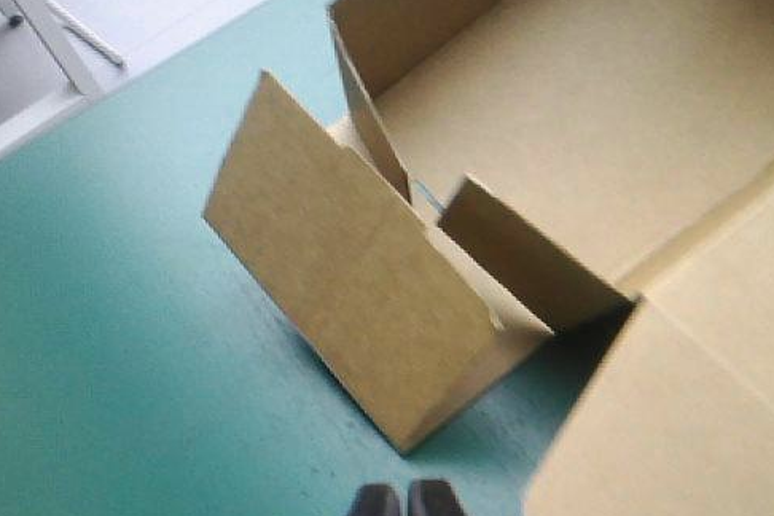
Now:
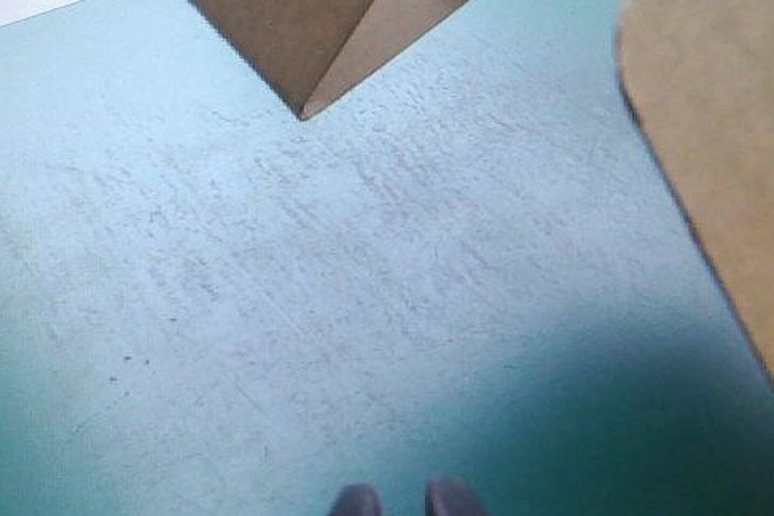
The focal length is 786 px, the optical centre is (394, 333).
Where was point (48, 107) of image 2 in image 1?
[208, 179]
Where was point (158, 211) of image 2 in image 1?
hidden
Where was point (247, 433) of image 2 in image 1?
out of view
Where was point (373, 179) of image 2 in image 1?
hidden
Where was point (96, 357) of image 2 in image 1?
[294, 481]
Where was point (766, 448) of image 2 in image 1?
out of view
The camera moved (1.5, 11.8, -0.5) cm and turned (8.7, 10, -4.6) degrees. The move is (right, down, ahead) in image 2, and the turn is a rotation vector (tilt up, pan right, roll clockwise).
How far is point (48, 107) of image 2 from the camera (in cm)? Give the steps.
Same point in image 1: (208, 179)
Lens distortion: small
Without the rotation = (208, 179) rotated by (-8.7, -10, 4.6) degrees = (70, 275)
Shift in y = 275 - 107 = 168 px
Pixels from centre = 275 - 333 = -58 px
Depth = (focal length * move down - pixels from centre * move ahead) / shift = (786 * 11.8 - (-58) * (-0.5)) / 168 = (9274.8 - 29) / 168 = 9245.8 / 168 = 55.0 cm
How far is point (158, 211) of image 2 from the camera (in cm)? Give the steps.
Same point in image 1: hidden, so can't triangulate
Depth ≈ 46.3 cm
